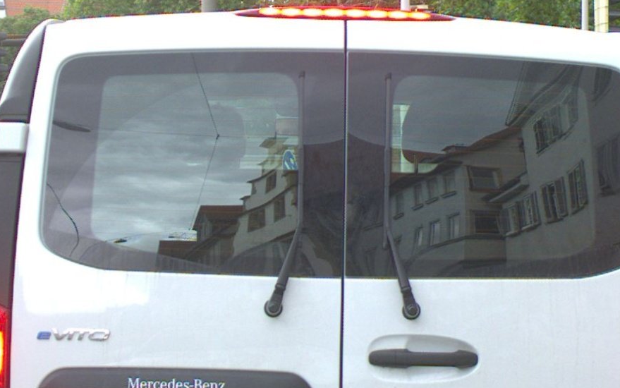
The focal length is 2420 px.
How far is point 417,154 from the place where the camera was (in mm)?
5425

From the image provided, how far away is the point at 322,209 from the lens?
543 centimetres

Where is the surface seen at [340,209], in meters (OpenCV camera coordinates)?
(0.07, 0.04, 5.44)

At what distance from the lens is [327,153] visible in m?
5.41

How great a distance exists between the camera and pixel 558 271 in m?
5.43

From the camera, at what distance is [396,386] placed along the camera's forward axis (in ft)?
17.6

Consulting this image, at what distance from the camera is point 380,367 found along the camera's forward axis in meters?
5.43

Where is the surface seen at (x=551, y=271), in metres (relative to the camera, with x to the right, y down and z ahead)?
(0.55, 0.18, 5.51)

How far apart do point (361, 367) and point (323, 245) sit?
285 millimetres

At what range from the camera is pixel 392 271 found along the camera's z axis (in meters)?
5.47

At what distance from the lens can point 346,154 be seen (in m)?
5.43

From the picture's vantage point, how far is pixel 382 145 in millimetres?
5483

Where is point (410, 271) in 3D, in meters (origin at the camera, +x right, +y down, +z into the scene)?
(0.23, 0.17, 5.43)
